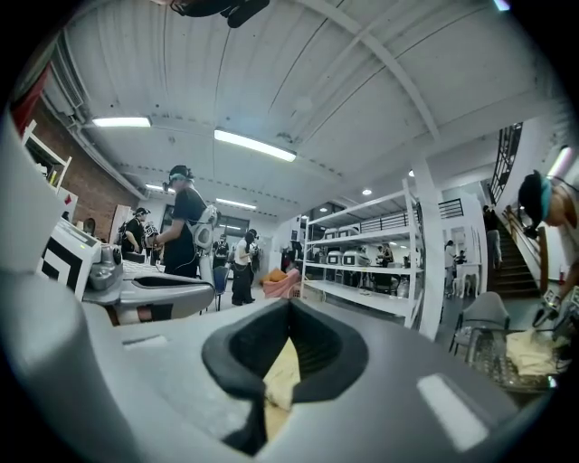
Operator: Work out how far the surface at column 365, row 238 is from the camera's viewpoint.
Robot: 1.72 m
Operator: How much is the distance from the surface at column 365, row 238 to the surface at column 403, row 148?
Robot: 1.73 m
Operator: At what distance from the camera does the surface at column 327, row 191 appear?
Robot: 3.43 m
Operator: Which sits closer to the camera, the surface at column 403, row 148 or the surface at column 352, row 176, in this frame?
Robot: the surface at column 403, row 148
